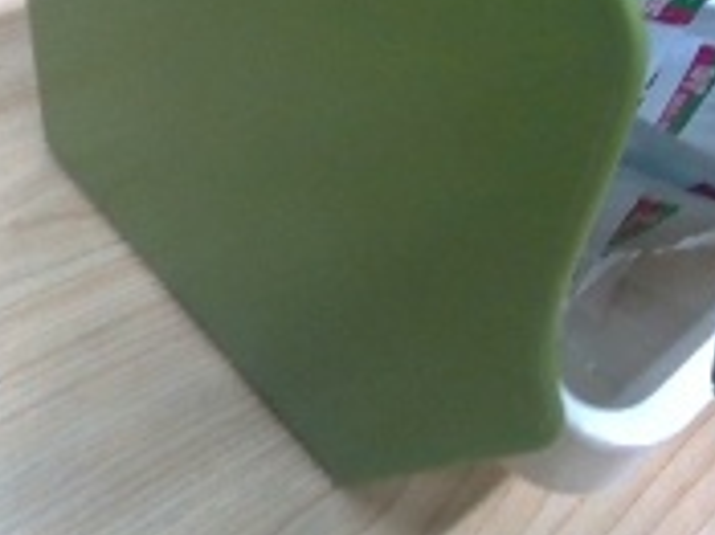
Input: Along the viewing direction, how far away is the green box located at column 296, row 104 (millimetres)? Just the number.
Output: 131
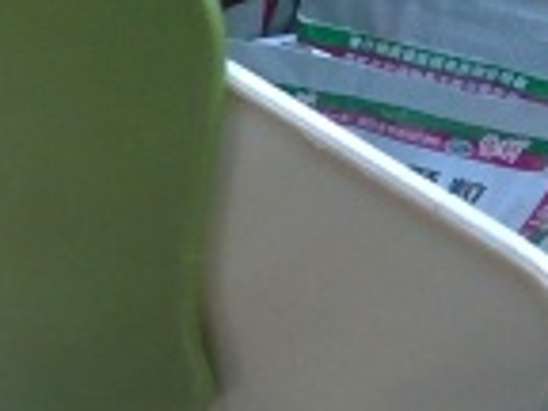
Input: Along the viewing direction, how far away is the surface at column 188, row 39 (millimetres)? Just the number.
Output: 96
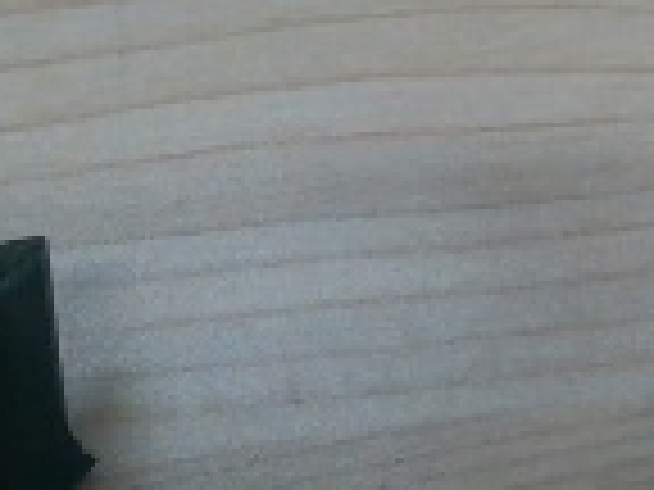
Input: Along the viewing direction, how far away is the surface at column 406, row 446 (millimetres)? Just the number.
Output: 100
